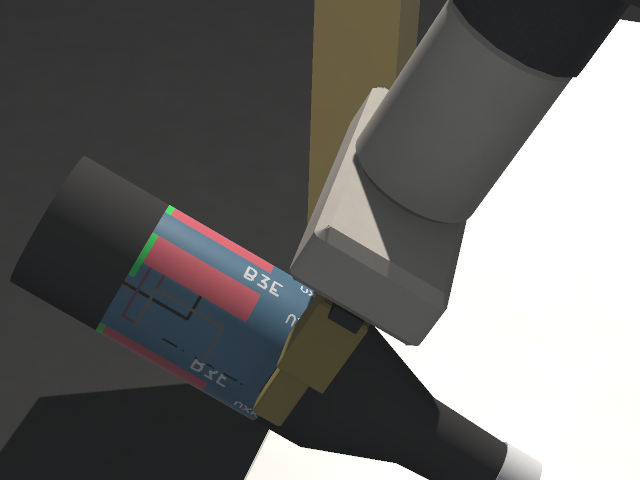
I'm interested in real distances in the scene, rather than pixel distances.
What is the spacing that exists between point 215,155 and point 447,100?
2.097 meters

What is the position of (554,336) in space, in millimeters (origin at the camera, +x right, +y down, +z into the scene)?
(164, 68, 1018)

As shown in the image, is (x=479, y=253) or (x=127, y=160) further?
(x=127, y=160)

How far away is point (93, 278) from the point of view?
0.572 metres

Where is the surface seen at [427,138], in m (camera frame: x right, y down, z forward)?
(0.038, -0.036, 0.518)

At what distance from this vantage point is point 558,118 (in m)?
1.266

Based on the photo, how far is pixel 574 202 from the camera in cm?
115.8

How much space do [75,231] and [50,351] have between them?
160.3 centimetres

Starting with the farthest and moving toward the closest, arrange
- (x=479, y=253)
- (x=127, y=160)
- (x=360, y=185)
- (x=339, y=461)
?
(x=127, y=160)
(x=479, y=253)
(x=339, y=461)
(x=360, y=185)

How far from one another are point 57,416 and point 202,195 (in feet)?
1.931

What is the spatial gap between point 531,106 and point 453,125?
2.8 centimetres

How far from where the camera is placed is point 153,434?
199.8 cm

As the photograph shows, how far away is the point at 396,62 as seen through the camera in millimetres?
1683

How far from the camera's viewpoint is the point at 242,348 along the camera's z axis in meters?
0.577

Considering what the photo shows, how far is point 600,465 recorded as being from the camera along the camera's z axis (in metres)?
0.914

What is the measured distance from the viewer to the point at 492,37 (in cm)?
49.4

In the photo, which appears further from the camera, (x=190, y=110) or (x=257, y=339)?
(x=190, y=110)
